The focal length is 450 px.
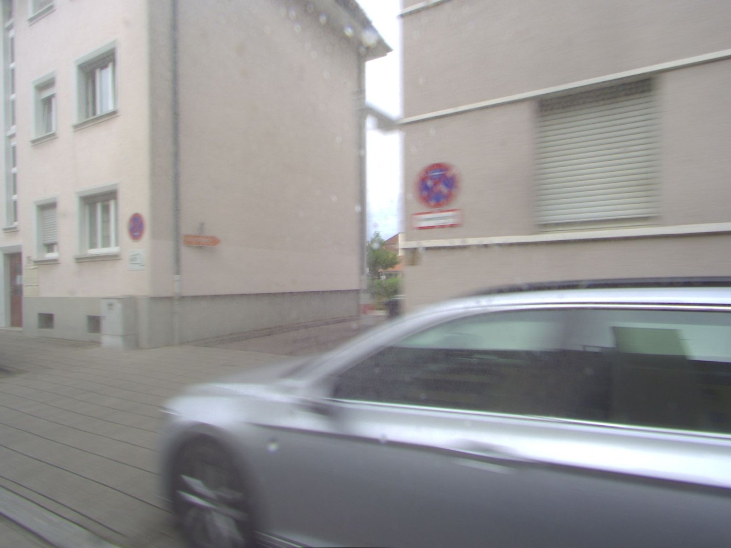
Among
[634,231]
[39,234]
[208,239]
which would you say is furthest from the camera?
[39,234]

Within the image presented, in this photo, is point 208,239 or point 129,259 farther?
point 208,239

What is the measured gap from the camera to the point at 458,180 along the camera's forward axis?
5741 mm

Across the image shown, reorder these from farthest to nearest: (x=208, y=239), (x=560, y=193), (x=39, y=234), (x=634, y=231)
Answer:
1. (x=39, y=234)
2. (x=208, y=239)
3. (x=560, y=193)
4. (x=634, y=231)

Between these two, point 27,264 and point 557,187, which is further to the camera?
point 27,264

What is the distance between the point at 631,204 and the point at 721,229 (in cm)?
81

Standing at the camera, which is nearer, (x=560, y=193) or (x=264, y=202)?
(x=560, y=193)

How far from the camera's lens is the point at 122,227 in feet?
31.7

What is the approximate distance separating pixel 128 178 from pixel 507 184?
8.11 metres

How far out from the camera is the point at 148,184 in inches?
365

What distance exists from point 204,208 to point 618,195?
853 centimetres

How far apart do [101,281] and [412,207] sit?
8015 mm

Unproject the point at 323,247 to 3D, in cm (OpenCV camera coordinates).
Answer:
(-141, -84, 1487)

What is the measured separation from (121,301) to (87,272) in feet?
6.96

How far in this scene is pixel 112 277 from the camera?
32.6ft

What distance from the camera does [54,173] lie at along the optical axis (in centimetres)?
1119

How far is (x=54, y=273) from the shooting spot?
11.2m

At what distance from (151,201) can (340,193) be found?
301 inches

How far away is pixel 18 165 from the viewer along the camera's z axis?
40.6 feet

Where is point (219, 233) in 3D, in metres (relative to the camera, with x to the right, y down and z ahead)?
(-3.58, -0.97, 10.84)

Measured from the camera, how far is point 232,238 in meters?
11.2

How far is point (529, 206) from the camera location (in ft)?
17.7

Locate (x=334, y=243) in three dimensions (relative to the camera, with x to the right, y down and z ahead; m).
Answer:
(-1.09, -1.01, 15.49)
